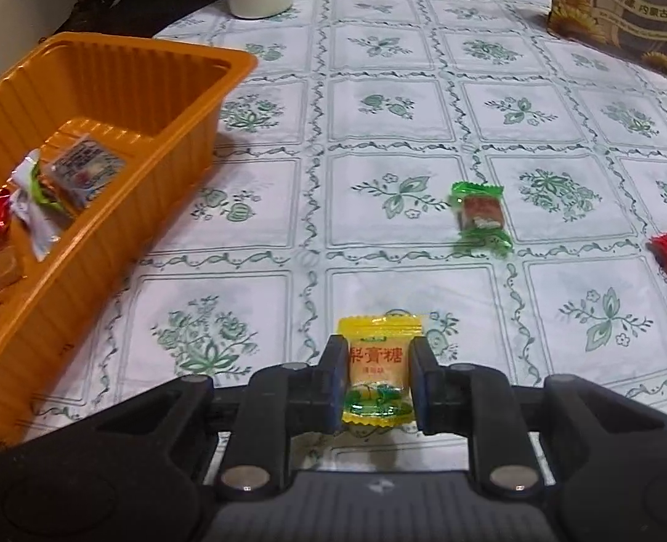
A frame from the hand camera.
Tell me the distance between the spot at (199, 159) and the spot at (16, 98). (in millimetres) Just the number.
178
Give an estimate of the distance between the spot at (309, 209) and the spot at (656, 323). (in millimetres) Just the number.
201
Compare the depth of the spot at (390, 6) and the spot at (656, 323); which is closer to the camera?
spot at (656, 323)
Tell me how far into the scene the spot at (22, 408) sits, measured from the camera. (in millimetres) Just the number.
180
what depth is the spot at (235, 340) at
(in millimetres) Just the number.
210
